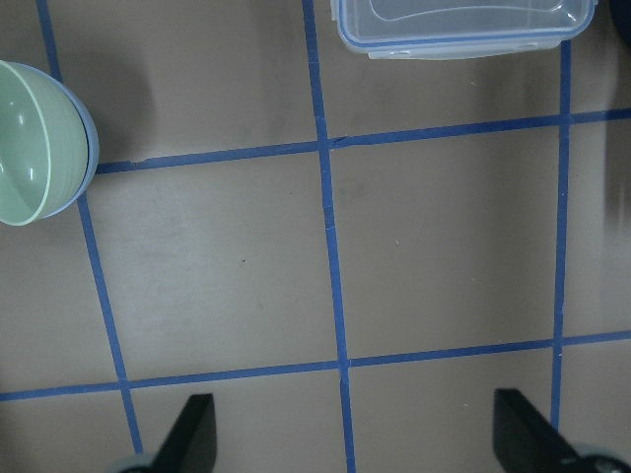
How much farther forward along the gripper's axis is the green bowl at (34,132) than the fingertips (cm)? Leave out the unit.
28
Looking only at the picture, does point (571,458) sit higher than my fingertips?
no
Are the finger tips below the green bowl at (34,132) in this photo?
yes
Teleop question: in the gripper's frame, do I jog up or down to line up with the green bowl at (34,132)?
up
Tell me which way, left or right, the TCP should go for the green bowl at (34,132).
left
